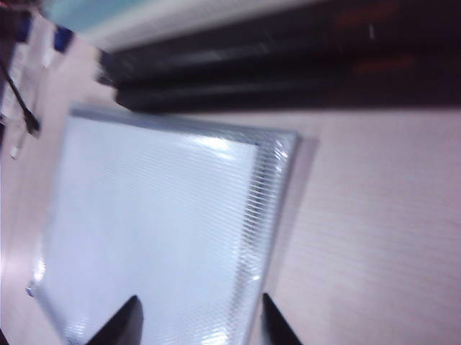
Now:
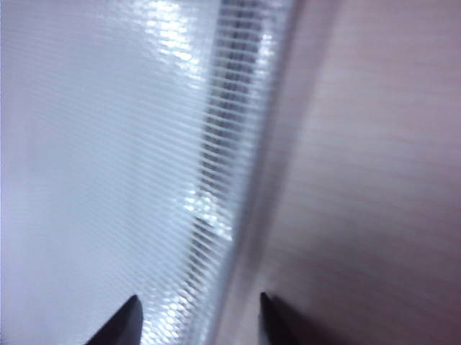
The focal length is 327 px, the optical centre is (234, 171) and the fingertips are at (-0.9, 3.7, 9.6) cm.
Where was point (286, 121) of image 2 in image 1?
[289, 208]
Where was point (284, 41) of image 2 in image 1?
[288, 169]
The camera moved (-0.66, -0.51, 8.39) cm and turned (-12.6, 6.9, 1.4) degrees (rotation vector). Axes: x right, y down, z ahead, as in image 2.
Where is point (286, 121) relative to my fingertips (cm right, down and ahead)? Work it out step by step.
In image 1: (289, 208)
Lens distortion: small
Without the rotation = (289, 208) rotated by (12.6, -6.9, -1.4) degrees = (249, 135)
Shift in x = 249 - 286 = -37 px
Pixels from centre = 249 - 234 = 15 px
Depth = (focal length * move right - pixels from centre * move ahead) / shift = (327 * (-0.66) - 15 * 8.39) / (-37) = (-215.82 - 125.85) / (-37) = -341.67 / (-37) = 9.2 cm
Right of the camera = (x - centre x) * depth / focal length = (286 - 234) * 9.2 / 327 = 1.5 cm
Down from the camera = (y - centre y) * depth / focal length = (121 - 171) * 9.2 / 327 = -1.4 cm
From the fingertips = (right, down, depth) - fingertips = (1.5, -1.4, 9.2) - (-0.9, 3.7, 9.6) = (2.4, -5.1, -0.4) cm
Between the fingers? no
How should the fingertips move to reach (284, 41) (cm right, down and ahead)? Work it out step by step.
In image 1: (288, 169)
Lens distortion: small
Without the rotation = (288, 169) rotated by (12.6, -6.9, -1.4) degrees = (248, 95)
Shift in y = 95 - 41 = 54 px
Pixels from centre = 95 - 171 = -76 px
Depth = (focal length * move down - pixels from centre * move ahead) / shift = (327 * (-0.51) - (-76) * 8.39) / 54 = (-166.77 - (-637.64)) / 54 = 470.87 / 54 = 8.7 cm
Right of the camera = (x - centre x) * depth / focal length = (284 - 234) * 8.7 / 327 = 1.3 cm
Down from the camera = (y - centre y) * depth / focal length = (41 - 171) * 8.7 / 327 = -3.5 cm
From the fingertips = (right, down, depth) - fingertips = (1.3, -3.5, 8.7) - (-0.9, 3.7, 9.6) = (2.2, -7.2, -0.9) cm
Between the fingers? no
